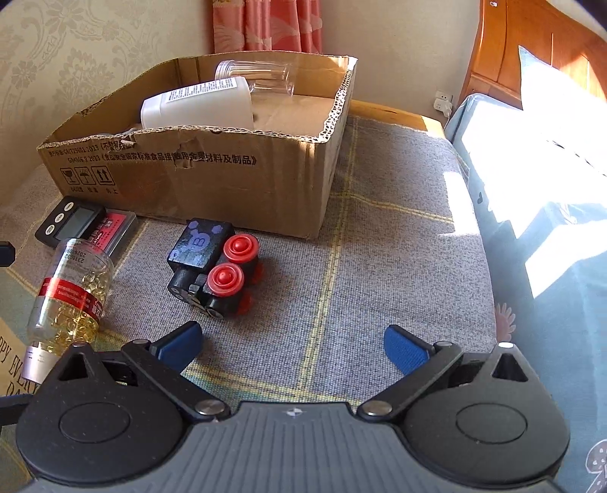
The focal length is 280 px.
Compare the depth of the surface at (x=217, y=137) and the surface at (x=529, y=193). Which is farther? surface at (x=529, y=193)
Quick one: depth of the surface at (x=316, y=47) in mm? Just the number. 919
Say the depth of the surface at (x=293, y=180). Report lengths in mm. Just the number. 149
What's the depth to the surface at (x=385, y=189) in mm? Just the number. 232
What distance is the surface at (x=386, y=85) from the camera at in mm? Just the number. 1113
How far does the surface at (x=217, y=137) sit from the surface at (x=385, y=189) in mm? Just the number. 154
